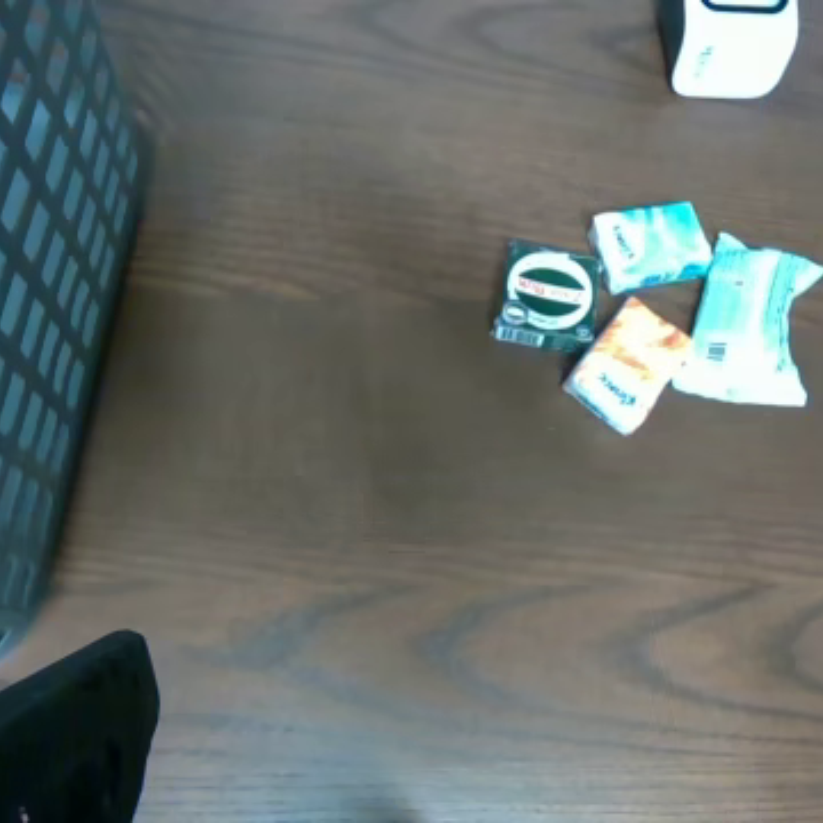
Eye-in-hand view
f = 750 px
> Exceeds 40 millimeters in width: the teal packet at (648, 238)? Yes or no?
yes
> Exceeds 30 millimeters in width: the green packet at (552, 284)? Yes or no?
yes
> I want to know how far the green packet at (552, 284) is from the camera. [millimeters]
The image puts the green packet at (552, 284) at a depth of 482 millimeters.
